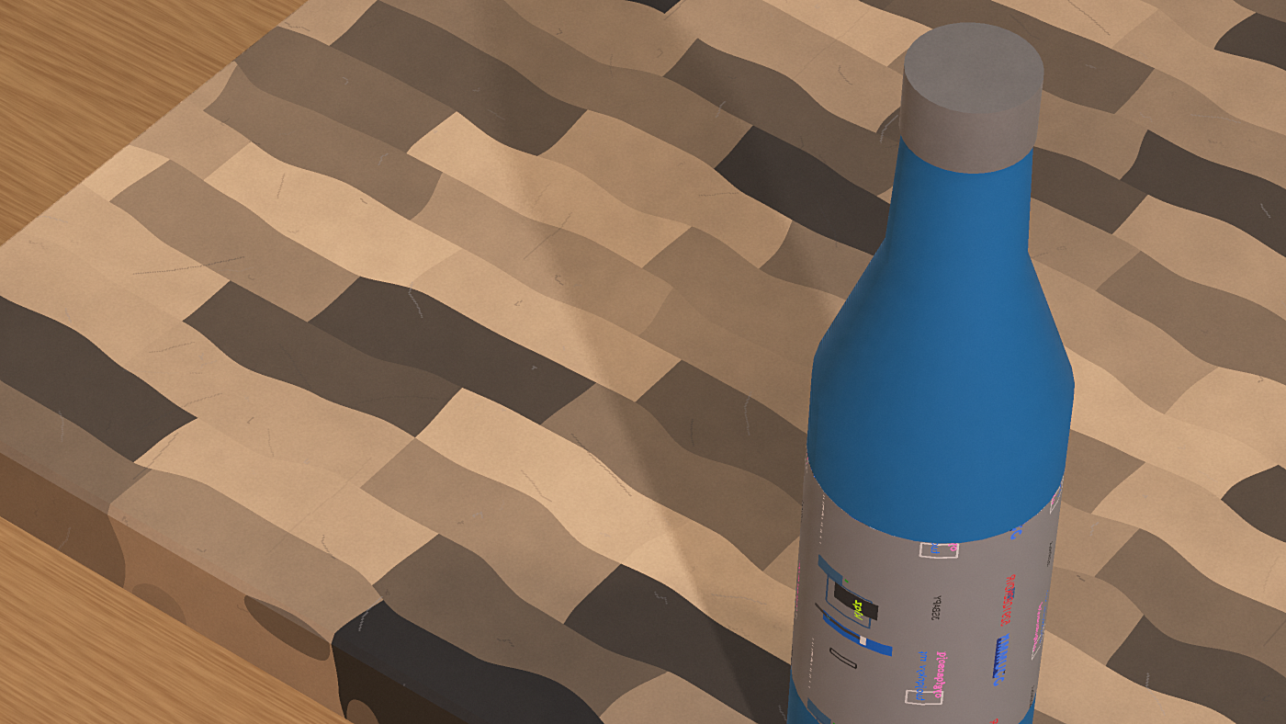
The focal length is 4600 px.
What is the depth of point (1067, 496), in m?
1.22
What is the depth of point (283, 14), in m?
2.33
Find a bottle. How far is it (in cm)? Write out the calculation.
Location: (938, 421)
Endpoints: (812, 367), (1074, 388)
Size in the image = sqrt((1074 - 812)**2 + (388 - 367)**2) = 263 px
Physical size ~ 5.9 cm
Distance from the camera = focal length * physical size / size in the image = 4600 * 5.9 / 263 = 103.2 cm
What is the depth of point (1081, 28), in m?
1.35
